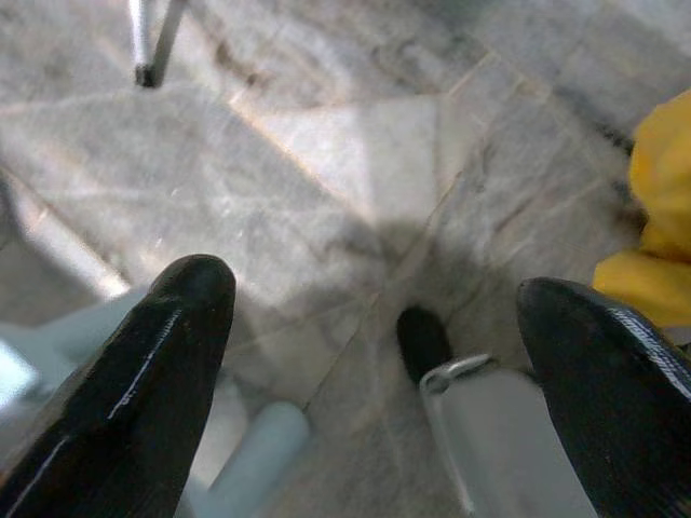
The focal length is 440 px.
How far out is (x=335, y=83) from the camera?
2.167ft

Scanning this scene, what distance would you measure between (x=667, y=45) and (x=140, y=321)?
2.704 feet

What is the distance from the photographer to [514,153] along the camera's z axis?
2.110ft

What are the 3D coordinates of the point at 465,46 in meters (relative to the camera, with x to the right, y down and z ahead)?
(0.172, -0.314, 0.653)

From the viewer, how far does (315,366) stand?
645 millimetres

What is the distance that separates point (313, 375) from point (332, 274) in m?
0.150

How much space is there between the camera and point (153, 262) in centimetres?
66.5

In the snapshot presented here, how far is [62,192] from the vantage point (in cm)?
67.9

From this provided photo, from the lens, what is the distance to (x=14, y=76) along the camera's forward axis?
2.265ft

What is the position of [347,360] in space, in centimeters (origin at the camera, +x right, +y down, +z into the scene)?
(-0.4, 15.1, 64.3)

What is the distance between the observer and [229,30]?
2.205 feet

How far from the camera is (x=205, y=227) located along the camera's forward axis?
0.662 m

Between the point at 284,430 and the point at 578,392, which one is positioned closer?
the point at 578,392

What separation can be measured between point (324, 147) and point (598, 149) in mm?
401

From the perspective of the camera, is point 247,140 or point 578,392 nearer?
point 578,392

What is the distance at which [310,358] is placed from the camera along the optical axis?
0.646 m

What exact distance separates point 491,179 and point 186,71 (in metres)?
0.491

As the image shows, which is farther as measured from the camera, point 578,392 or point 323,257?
point 323,257

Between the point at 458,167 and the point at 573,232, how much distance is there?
0.191m

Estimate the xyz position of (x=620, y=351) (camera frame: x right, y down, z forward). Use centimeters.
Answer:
(4.2, 1.4, 6.7)

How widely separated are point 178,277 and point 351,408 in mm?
597
